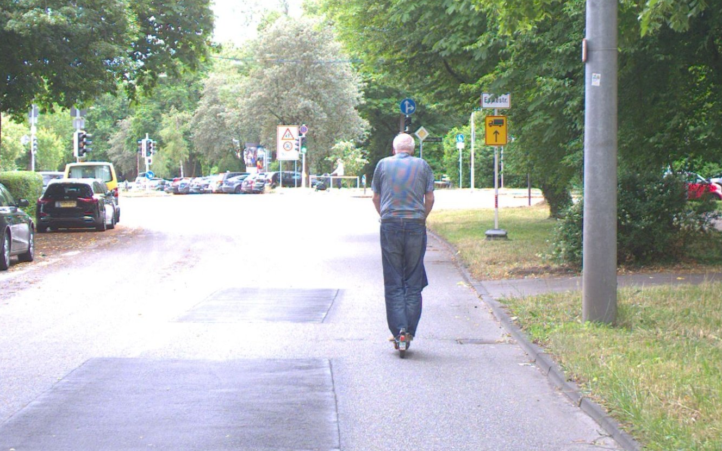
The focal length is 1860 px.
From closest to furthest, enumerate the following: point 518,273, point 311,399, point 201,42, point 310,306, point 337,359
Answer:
point 311,399
point 337,359
point 310,306
point 518,273
point 201,42

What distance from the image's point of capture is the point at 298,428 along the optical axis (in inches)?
439

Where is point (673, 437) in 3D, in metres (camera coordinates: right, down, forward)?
(1.62, 1.09, 9.66)

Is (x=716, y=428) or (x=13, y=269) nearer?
(x=716, y=428)

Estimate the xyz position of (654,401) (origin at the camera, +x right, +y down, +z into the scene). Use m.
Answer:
(1.74, 1.03, 11.04)

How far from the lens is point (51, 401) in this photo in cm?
1260

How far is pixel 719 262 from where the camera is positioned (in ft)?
91.0

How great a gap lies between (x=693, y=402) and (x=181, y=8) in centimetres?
3672

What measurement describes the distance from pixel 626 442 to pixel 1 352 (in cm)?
699

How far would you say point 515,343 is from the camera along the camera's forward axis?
17.6m

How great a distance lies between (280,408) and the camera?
12.1 metres

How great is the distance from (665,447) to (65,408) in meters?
4.27

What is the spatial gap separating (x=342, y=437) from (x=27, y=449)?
1838 mm

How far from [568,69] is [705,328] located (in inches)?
590

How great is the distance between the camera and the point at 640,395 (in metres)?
11.2

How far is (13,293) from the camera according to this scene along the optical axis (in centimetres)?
2392

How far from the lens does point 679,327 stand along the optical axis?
16703 mm

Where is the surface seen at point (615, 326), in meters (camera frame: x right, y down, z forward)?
(2.24, 0.89, 16.47)

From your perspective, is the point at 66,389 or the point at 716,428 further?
the point at 66,389

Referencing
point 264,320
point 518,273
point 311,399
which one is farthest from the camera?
point 518,273

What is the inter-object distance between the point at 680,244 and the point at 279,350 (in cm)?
1232

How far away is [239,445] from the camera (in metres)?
10.5
